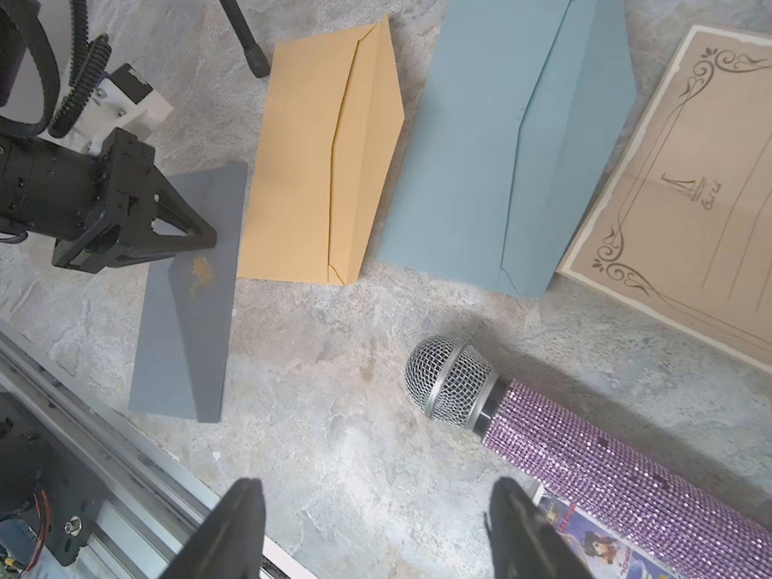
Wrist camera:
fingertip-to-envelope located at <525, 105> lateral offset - right by 4.3 inches
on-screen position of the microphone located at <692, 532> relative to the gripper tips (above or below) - below
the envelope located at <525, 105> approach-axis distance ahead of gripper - 9.9 inches
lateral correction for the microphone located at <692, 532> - right
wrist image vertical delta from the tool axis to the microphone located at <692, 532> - down by 4.0 inches
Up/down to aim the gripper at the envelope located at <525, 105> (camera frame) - up
